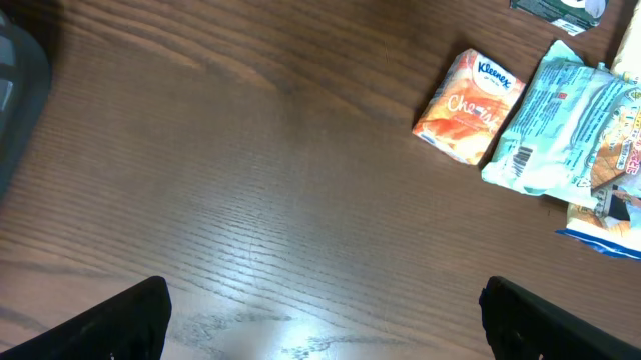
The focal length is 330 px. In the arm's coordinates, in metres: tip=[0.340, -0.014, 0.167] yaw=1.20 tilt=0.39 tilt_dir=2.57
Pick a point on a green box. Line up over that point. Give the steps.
Green box: at (575, 15)
Going straight down, the gripper lands at: (304, 206)
Gap right in the picture ≈ 0.208 m
Gap up in the picture ≈ 0.153 m
Picture right, in the arm's axes = (cos(yaw), sin(yaw)) = (cos(1.20), sin(1.20)) = (0.362, 0.932)
Picture up, in the arm's axes = (-sin(yaw), cos(yaw)) = (-0.932, 0.362)
Move = gap right × picture right + gap up × picture up = 0.208 × (0.362, 0.932) + 0.153 × (-0.932, 0.362) = (-0.067, 0.249) m
New position = tip + move = (0.340, -0.014) + (-0.067, 0.249) = (0.273, 0.235) m
Distance to move = √((-0.067)² + 0.249²) = 0.258 m
Lined up before moving (within 0.02 m)? 0.258 ≥ 0.02, so no
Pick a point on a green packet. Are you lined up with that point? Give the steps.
Green packet: at (551, 140)
Going straight down, the gripper lands at: (304, 206)
Gap right in the picture ≈ 0.183 m
Gap up in the picture ≈ 0.055 m
Picture right, in the arm's axes = (cos(yaw), sin(yaw)) = (cos(1.20), sin(1.20)) = (0.362, 0.932)
Picture up, in the arm's axes = (-sin(yaw), cos(yaw)) = (-0.932, 0.362)
Move = gap right × picture right + gap up × picture up = 0.183 × (0.362, 0.932) + 0.055 × (-0.932, 0.362) = (0.015, 0.190) m
New position = tip + move = (0.340, -0.014) + (0.015, 0.190) = (0.355, 0.176) m
Distance to move = √(0.015² + 0.190²) = 0.191 m
Lined up (within 0.02 m)? 0.191 ≥ 0.02, so no
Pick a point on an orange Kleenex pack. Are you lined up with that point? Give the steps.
Orange Kleenex pack: at (479, 90)
Going straight down, the gripper lands at: (304, 206)
Gap right in the picture ≈ 0.128 m
Gap up in the picture ≈ 0.091 m
Picture right, in the arm's axes = (cos(yaw), sin(yaw)) = (cos(1.20), sin(1.20)) = (0.362, 0.932)
Picture up, in the arm's axes = (-sin(yaw), cos(yaw)) = (-0.932, 0.362)
Move = gap right × picture right + gap up × picture up = 0.128 × (0.362, 0.932) + 0.091 × (-0.932, 0.362) = (-0.038, 0.152) m
New position = tip + move = (0.340, -0.014) + (-0.038, 0.152) = (0.302, 0.138) m
Distance to move = √((-0.038)² + 0.152²) = 0.157 m
Lined up (within 0.02 m)? 0.157 ≥ 0.02, so no
